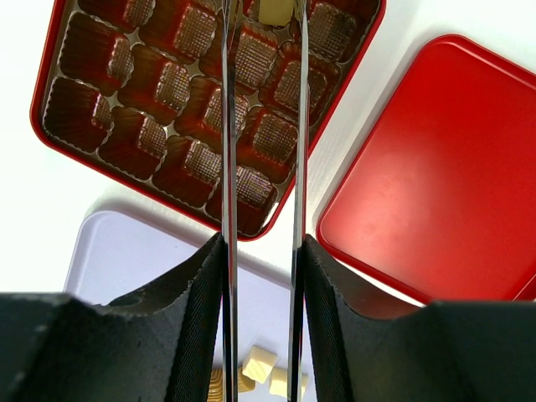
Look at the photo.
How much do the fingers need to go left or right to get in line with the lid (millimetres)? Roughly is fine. 134 mm right
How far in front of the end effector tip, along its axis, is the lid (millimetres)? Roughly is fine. 81 mm
